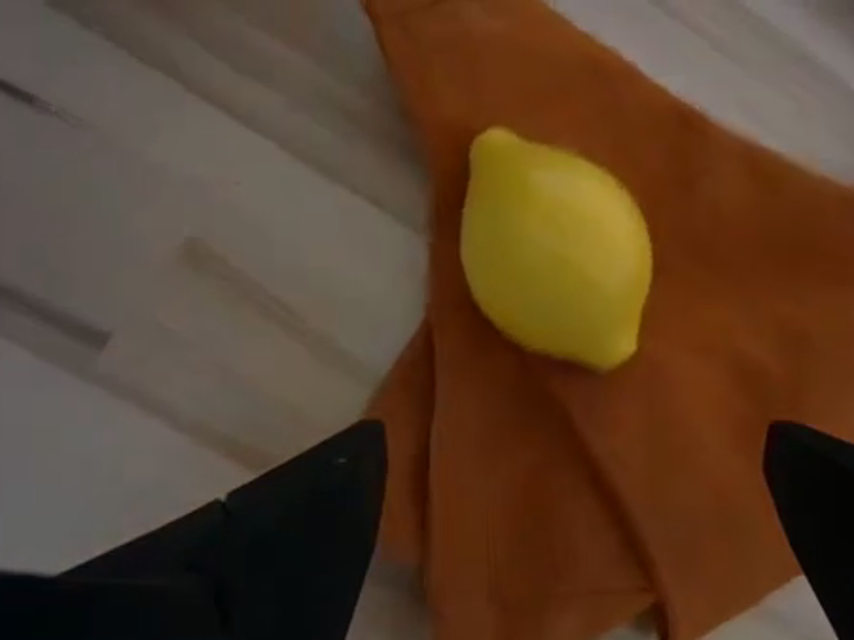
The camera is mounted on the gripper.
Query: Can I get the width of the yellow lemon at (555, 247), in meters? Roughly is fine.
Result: 0.05 m
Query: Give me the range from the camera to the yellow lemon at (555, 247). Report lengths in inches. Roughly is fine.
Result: 5 in
